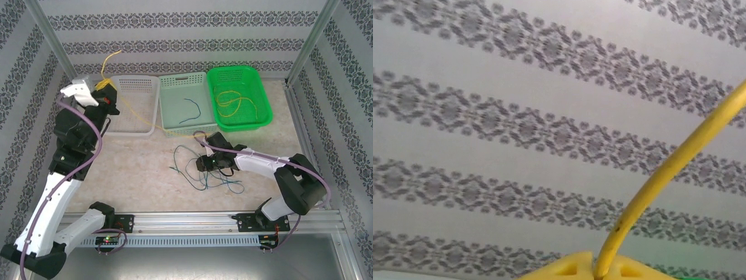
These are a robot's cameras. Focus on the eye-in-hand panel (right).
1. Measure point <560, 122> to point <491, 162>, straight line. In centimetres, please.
Somewhere around 13.1 centimetres.
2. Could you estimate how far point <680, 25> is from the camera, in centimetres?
Its depth is about 56.3 centimetres.
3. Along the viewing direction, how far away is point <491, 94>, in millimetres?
560 millimetres.
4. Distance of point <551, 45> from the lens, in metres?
It's 0.545 metres away.
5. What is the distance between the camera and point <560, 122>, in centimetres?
Estimated at 59.4 centimetres.
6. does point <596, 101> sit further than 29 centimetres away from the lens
Yes.
